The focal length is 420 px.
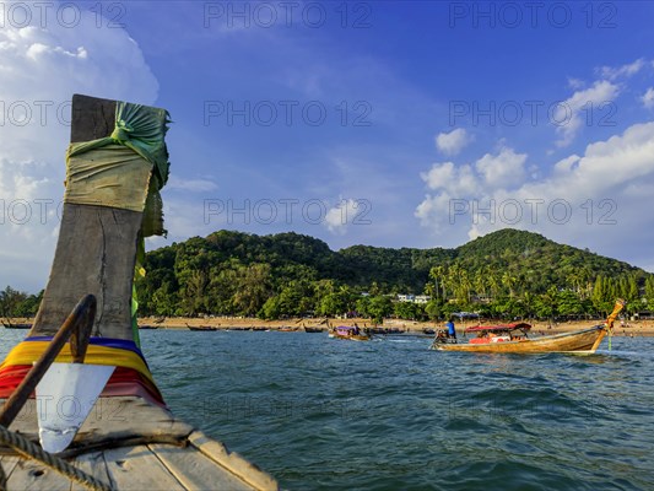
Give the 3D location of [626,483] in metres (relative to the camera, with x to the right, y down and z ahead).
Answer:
(4.33, 3.44, 6.13)

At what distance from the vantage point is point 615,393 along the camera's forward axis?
45.4ft

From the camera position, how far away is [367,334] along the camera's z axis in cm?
5325

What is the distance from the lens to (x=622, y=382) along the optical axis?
16.5 meters

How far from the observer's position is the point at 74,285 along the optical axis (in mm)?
3636

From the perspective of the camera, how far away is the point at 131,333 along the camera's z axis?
3634mm

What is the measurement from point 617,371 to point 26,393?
961 inches

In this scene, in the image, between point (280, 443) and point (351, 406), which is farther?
point (351, 406)

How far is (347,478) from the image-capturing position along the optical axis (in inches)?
237

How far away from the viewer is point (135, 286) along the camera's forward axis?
4485mm

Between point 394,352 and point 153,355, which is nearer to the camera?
point 153,355

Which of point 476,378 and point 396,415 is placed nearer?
point 396,415

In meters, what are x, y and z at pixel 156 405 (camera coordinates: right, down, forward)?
(-1.25, 1.17, 3.08)

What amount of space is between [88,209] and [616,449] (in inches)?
365

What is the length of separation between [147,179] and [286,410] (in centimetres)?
776

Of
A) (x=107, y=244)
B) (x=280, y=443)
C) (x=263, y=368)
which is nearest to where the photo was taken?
(x=107, y=244)

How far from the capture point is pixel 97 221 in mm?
3966

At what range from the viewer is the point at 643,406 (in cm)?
1164

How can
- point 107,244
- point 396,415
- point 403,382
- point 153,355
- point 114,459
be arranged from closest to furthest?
point 114,459 → point 107,244 → point 396,415 → point 403,382 → point 153,355

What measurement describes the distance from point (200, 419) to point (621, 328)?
78.3 meters

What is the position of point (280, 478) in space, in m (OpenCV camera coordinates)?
(-0.67, 3.33, 6.03)

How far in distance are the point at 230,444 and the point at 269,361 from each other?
1699 centimetres

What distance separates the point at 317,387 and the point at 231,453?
41.1 feet
